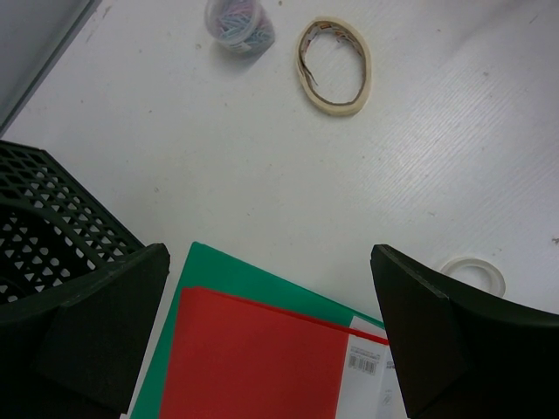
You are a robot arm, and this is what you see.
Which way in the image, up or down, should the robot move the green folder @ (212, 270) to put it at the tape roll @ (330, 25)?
up
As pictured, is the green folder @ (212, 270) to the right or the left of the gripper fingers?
left
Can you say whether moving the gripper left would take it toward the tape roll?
no
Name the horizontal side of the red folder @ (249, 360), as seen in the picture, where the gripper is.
right
